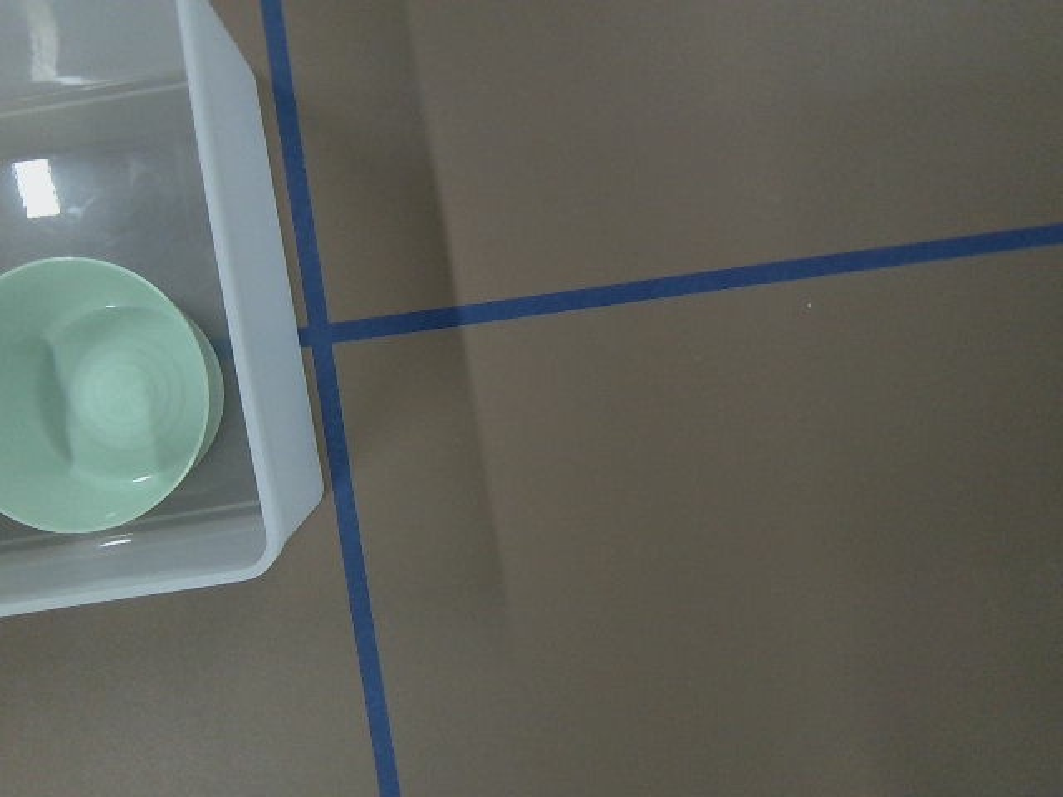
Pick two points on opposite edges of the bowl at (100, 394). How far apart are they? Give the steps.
True size ≈ 12.1 cm
Opposite edges: (112, 264), (112, 527)
Size in pixels = 527 − 264 = 263 px
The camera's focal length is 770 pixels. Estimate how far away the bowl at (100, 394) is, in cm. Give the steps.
Depth = focal length × true size / size in pixels = 770 × 12.1 / 263 = 35.4 cm
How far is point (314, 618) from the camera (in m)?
0.38
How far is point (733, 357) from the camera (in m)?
0.38
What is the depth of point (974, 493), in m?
0.38
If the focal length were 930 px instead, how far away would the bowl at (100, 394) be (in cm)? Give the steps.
Depth = focal length × true size / size in pixels = 930 × 12.1 / 263 = 42.8 cm
